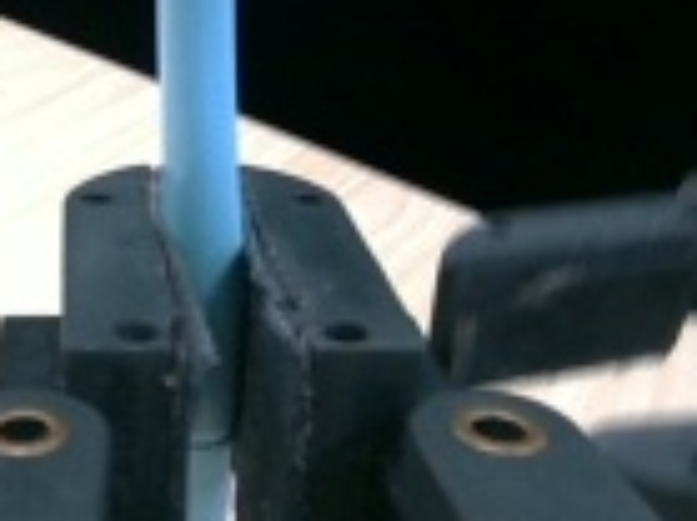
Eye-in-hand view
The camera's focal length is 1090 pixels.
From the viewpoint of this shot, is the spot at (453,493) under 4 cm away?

No.

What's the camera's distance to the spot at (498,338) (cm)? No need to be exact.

16

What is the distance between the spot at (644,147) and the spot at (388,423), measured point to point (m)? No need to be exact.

0.90

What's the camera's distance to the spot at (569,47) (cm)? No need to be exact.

93

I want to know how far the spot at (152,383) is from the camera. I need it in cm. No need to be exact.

8

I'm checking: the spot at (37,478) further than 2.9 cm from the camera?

Yes.

